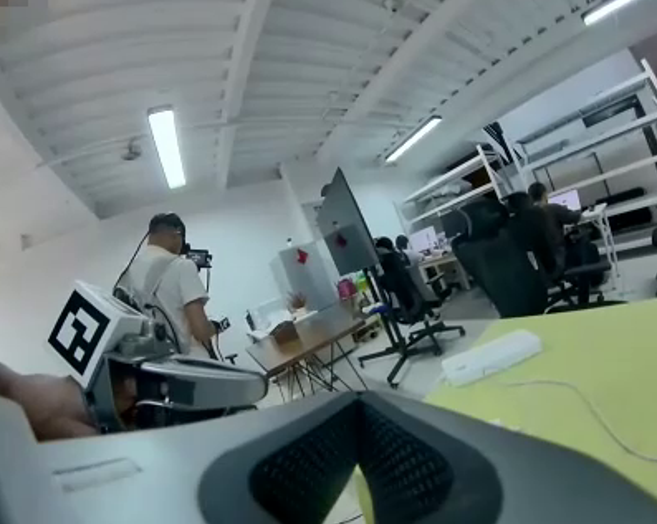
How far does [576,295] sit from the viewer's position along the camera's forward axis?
1.496 meters

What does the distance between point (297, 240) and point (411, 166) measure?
9.199ft

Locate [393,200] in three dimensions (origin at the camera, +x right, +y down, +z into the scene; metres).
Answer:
(1.149, -1.118, 4.321)

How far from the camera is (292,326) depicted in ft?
5.350

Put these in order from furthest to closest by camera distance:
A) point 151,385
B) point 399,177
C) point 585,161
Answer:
point 399,177
point 585,161
point 151,385

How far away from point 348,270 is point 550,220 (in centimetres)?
179.8

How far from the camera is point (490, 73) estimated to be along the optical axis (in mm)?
2393

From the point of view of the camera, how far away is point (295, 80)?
2.090 metres

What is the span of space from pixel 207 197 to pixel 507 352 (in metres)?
3.559

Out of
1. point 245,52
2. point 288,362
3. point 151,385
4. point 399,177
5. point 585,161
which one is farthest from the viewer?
point 399,177

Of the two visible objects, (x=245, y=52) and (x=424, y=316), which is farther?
(x=424, y=316)

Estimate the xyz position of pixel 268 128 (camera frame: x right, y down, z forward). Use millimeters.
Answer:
(-724, -1559, 2726)

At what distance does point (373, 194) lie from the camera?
164.09 inches

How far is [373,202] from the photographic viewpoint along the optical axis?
4.125 m

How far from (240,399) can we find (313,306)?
271.3cm

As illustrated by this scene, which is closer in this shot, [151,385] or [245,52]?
[151,385]

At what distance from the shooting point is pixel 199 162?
2.817 meters

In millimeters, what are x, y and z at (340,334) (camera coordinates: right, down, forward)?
(57, 391, 1306)

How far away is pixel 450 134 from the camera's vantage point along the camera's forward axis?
3.562m

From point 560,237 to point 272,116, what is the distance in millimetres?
3014

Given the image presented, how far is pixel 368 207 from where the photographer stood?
13.286 ft

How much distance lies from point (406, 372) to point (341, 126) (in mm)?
2987
